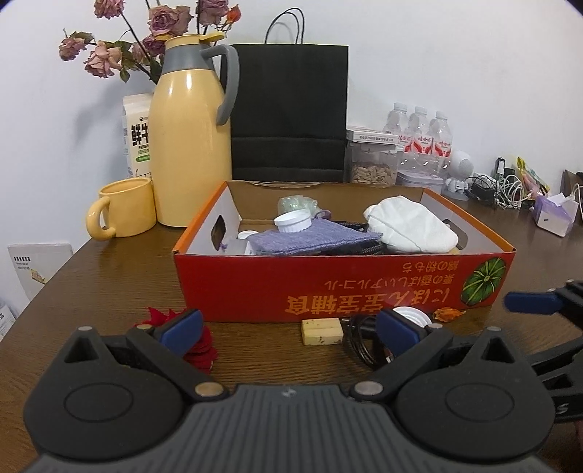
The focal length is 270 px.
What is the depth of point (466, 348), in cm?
7.6
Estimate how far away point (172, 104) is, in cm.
33.1
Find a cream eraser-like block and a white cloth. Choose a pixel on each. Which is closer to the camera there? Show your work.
Cream eraser-like block: pixel (323, 329), depth: about 21.0 cm
White cloth: pixel (411, 226), depth: about 26.8 cm
Compare the depths: 21.0 < 26.8
Closer to the camera: cream eraser-like block
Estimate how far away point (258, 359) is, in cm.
19.5
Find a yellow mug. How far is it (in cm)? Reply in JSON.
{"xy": [124, 209], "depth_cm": 36.1}
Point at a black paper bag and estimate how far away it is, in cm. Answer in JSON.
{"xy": [287, 112], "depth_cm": 48.8}
